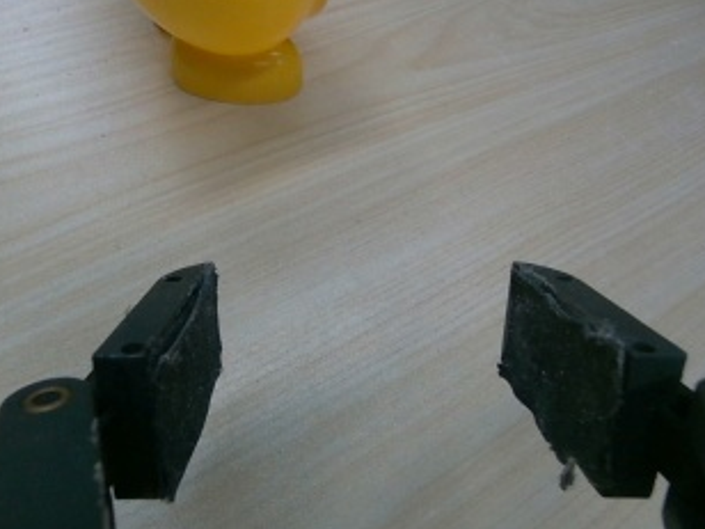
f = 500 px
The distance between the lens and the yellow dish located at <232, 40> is 152 mm.
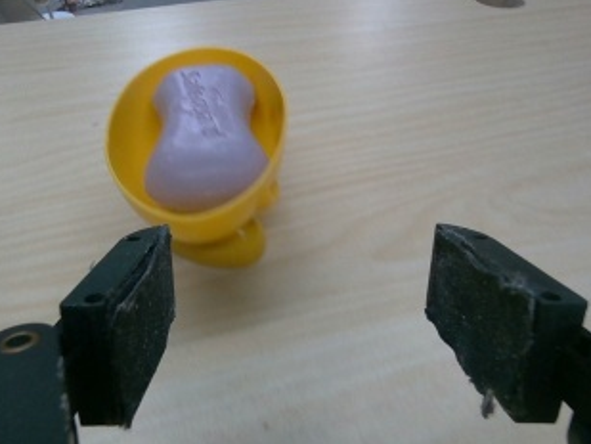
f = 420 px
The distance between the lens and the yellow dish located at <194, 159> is 155 mm.
